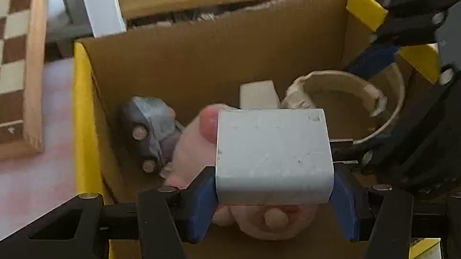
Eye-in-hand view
### If you numbered the white block near (274,156) and the pink plush toy from right to left, which would get number 1: the white block near (274,156) or the pink plush toy?
the white block

### If the camera's far clipping plane were pulled steadily inward, which of the white block near (274,156) or the pink plush toy would get clipped first?
the pink plush toy

### If the white block near (274,156) slides left in the image, does the sideways gap between it and the pink plush toy get smaller?
yes

